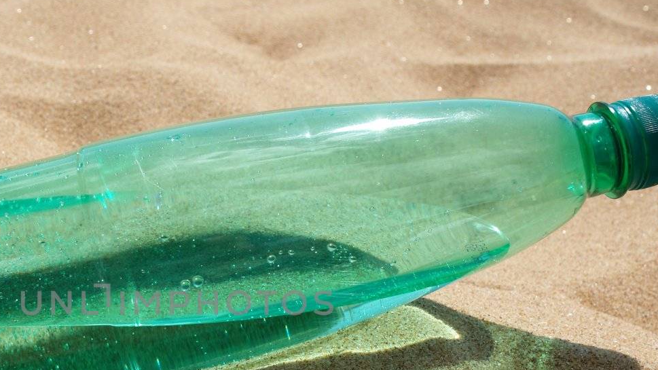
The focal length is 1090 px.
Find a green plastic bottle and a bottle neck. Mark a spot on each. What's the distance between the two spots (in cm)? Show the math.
Green plastic bottle: at (140, 263), depth: about 33.8 cm
Bottle neck: at (601, 156), depth: about 35.3 cm
Gap across the image: about 15.3 cm
Depth gap = 35.3 - 33.8 = 1.5 cm
Distance = sqrt(gap across the image^2 + depth gap^2) = sqrt(15.3^2 + 1.5^2) = 15.4 cm
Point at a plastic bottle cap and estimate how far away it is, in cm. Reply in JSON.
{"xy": [646, 138], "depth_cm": 34.3}
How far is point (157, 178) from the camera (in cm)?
34.5
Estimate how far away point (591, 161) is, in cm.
35.5
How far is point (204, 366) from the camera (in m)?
0.353
